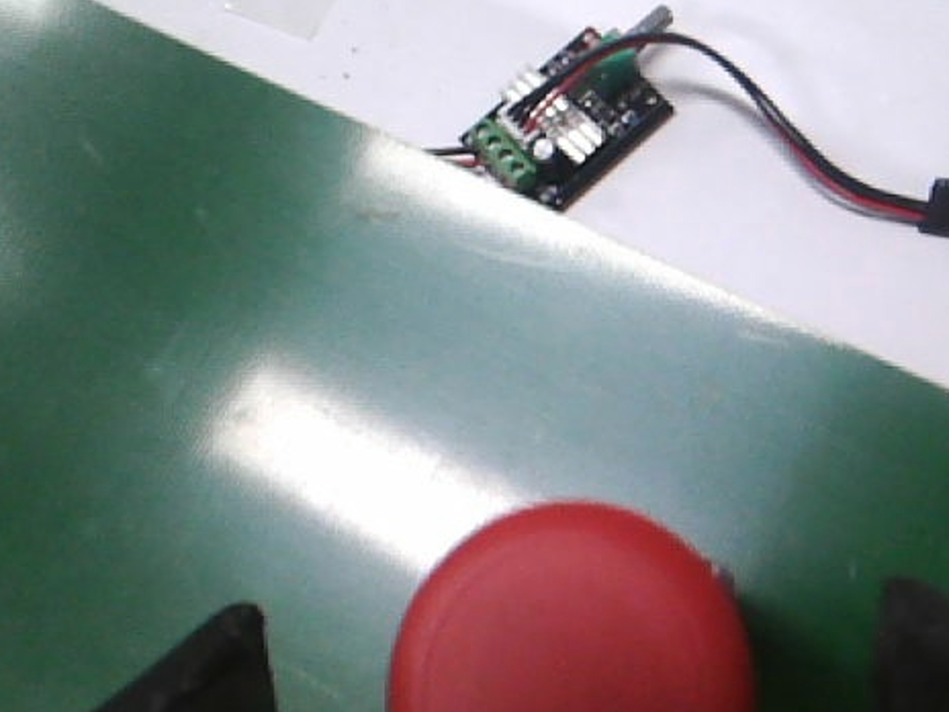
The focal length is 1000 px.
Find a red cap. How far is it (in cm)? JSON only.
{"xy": [573, 696], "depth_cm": 10.4}
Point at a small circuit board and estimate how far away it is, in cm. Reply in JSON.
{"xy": [569, 117], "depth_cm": 26.9}
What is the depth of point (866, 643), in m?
0.169
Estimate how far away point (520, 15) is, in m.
0.290
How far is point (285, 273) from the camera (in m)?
0.199
